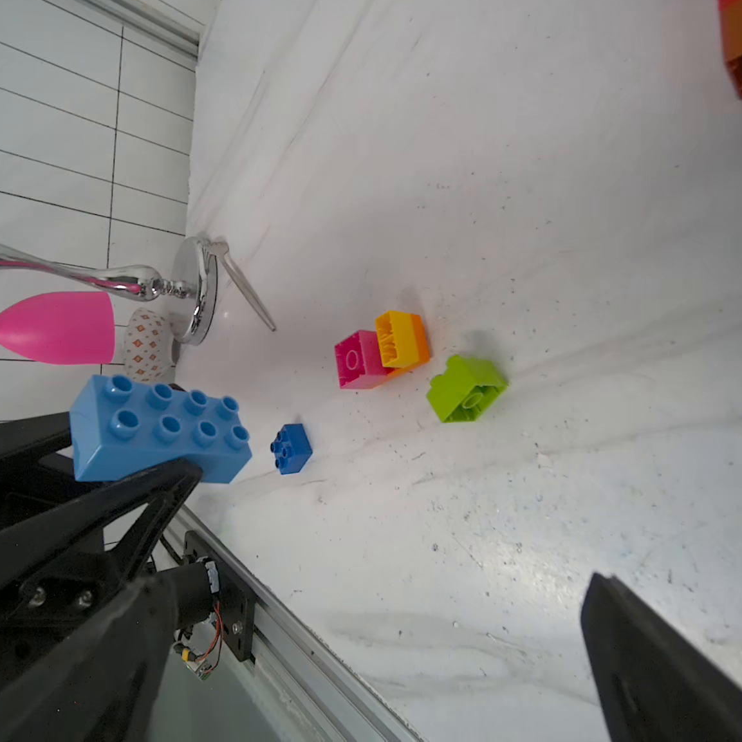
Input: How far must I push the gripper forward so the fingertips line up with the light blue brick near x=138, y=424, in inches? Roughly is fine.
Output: 3 inches
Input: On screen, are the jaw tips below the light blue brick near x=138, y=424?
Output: yes
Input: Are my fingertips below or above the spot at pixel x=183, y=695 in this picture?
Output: above
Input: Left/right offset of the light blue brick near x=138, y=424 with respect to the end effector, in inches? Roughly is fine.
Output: 3 inches to the left
